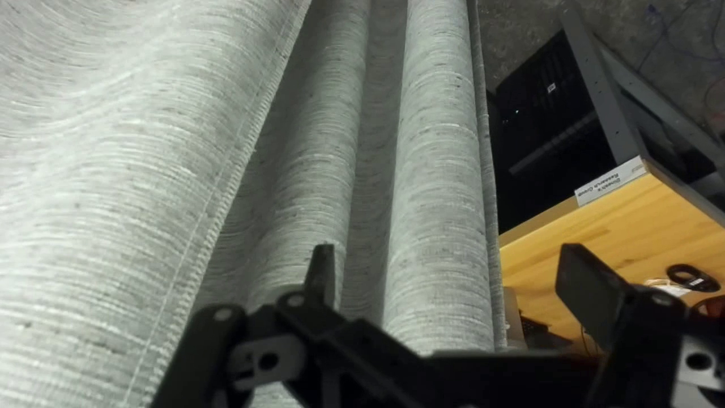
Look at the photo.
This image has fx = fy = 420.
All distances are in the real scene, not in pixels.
(1) How far is the point at (551, 360) to the point at (276, 371)?
Solution: 71 millimetres
(2) how far away is the point at (661, 36) from the camera in this shot
Solution: 1437 millimetres
(3) Would the point at (276, 371) be more than 50 millimetres from the camera in this shot? Yes or no?
Solution: yes
(4) What depth would a depth sensor at the camera report for the point at (457, 385)?
Solution: 77 millimetres
(5) Taking the point at (217, 329) as the reference, how far behind it is the point at (698, 288) in depth?
Solution: 1053 millimetres
(6) Quick one: depth of the point at (534, 297)?
Solution: 1382 millimetres
(7) Need depth of the point at (551, 360) from the camera.
Solution: 95 millimetres
